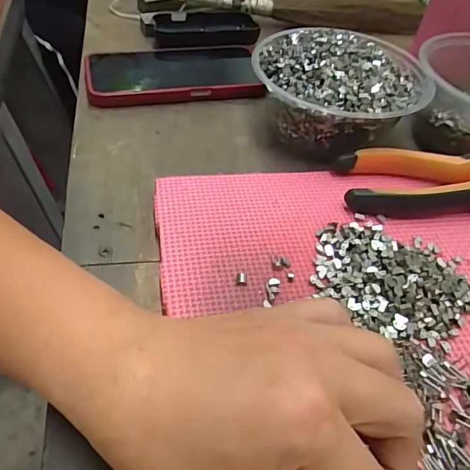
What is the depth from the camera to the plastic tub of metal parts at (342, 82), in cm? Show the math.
Edge pixels: (263, 85), (435, 85)
True span parallel to the image plane ≈ 13.5 cm
Span in the image = 435 - 263 = 172 px
Focal length ≈ 450 px
Depth = focal length * true span / span in the image = 450 * 13.5 / 172 = 35.3 cm
